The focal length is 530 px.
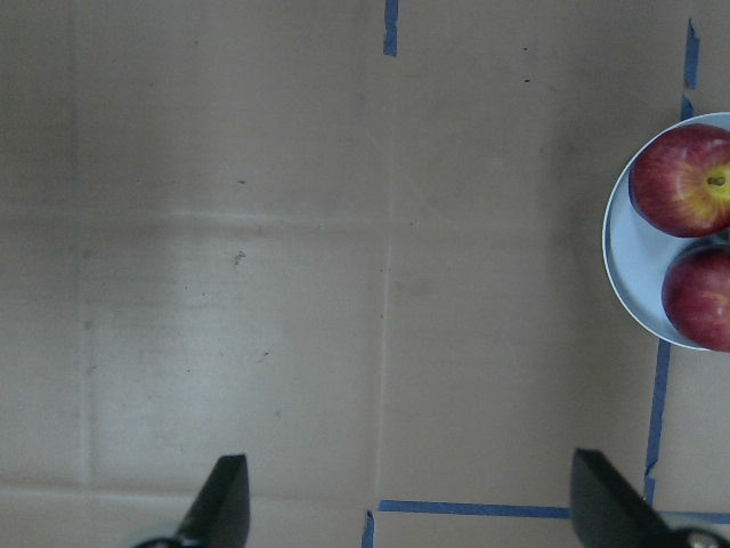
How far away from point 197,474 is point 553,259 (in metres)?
0.348

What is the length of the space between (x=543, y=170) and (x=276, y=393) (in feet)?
0.927

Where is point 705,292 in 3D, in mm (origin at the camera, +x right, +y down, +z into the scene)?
(239, 12, 371)

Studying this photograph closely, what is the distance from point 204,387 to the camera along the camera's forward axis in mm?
443

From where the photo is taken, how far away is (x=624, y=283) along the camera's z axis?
0.420 metres

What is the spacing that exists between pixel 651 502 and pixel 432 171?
1.109 ft

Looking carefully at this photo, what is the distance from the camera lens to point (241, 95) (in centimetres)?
41.5

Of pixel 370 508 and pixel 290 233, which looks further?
pixel 370 508

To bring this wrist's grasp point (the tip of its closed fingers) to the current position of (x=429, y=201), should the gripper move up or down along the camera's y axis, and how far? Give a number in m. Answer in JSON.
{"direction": "up", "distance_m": 0.117}

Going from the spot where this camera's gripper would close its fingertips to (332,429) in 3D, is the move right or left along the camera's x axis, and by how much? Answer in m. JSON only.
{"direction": "left", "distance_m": 0.041}

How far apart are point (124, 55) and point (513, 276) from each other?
35.4 cm

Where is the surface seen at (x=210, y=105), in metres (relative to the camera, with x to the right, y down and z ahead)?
(-0.123, -0.134, 0.416)

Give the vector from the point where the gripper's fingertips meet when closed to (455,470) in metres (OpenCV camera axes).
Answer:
(0.064, 0.108, 0.289)

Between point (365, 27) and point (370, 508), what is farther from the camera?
point (370, 508)

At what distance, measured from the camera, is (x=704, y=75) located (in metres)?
0.410

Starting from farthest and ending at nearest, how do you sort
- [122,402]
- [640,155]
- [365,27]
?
[122,402], [365,27], [640,155]

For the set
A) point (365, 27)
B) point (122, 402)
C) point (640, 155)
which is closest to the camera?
point (640, 155)

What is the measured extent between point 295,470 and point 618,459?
27.4 cm

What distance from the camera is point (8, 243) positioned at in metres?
0.430

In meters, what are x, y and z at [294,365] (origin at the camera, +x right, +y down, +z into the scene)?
(-0.059, 0.075, 0.440)

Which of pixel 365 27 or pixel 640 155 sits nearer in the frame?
pixel 640 155

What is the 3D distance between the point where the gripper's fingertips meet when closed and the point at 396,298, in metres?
0.276

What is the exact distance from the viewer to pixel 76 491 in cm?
45.4

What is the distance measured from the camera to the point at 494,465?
0.449 meters

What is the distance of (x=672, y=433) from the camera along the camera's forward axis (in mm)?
444

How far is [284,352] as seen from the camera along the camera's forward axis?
0.439m

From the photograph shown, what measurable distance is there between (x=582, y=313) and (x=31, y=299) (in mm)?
453
